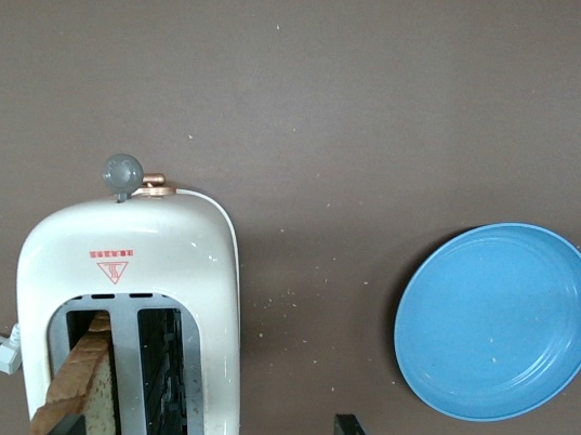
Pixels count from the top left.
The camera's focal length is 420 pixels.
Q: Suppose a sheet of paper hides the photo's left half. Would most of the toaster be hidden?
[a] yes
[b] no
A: a
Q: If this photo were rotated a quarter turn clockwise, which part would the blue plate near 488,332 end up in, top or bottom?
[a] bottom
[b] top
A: a
